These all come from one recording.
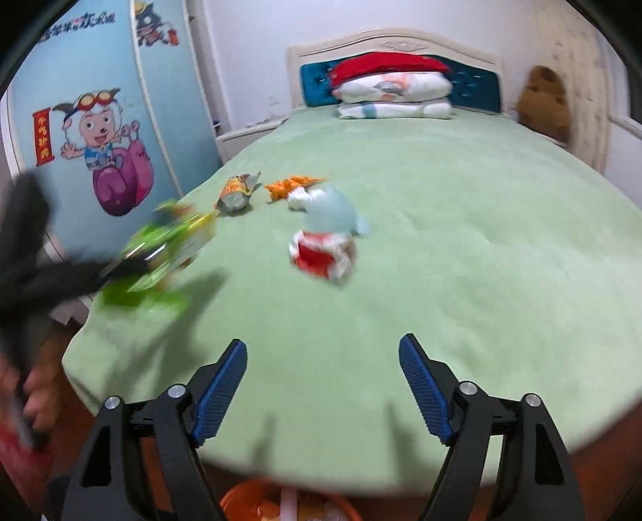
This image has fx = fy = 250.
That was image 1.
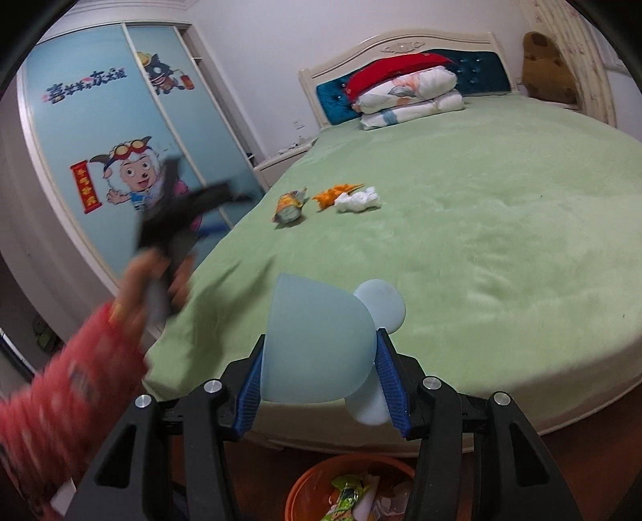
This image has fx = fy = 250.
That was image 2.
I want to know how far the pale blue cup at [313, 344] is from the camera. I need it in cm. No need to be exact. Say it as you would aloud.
ten centimetres

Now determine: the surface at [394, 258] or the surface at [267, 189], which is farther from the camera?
the surface at [267, 189]

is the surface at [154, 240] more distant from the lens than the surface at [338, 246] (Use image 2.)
no

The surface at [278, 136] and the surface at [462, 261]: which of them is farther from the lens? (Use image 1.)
the surface at [278, 136]

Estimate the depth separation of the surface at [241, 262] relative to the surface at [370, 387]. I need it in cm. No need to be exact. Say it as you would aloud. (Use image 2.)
thirty-two centimetres

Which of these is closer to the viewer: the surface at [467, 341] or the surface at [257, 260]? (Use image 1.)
the surface at [467, 341]

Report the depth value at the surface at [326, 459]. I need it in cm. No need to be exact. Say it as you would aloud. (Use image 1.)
thirteen centimetres

